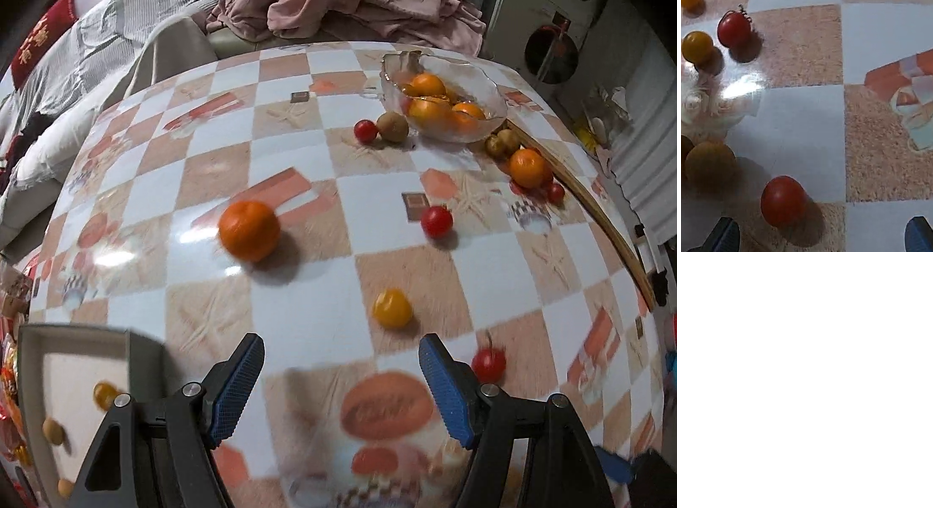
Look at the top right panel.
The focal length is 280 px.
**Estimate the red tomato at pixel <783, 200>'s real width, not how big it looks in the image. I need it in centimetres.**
2.3 cm.

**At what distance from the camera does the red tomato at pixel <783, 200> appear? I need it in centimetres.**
12.0 cm.

